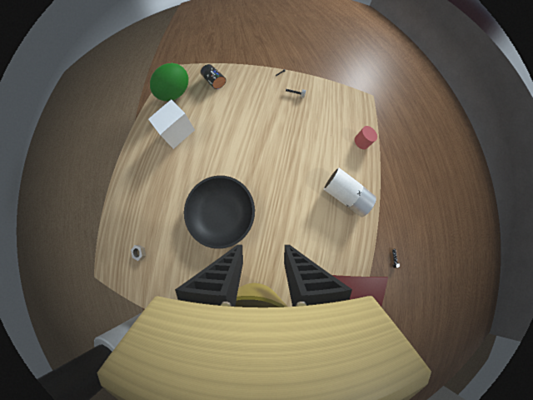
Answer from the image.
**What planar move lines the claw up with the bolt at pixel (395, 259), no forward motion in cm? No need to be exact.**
Needs 19 cm right and 5 cm down to point at the bolt at pixel (395, 259).

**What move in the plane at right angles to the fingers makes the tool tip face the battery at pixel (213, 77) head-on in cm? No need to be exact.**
Go 8 cm left and 23 cm up.

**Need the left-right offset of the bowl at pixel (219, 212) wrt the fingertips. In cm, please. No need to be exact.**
Probably 5 cm left.

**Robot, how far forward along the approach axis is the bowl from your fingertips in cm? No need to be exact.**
About 7 cm.

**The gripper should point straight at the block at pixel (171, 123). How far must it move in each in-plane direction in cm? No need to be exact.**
12 cm left and 14 cm up, roughly.

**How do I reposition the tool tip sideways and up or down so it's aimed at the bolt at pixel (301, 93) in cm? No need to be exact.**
6 cm right and 20 cm up in the gripper frame.

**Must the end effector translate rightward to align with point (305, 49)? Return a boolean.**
True

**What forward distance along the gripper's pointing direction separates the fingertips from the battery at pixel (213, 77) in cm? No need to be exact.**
Around 12 cm to go.

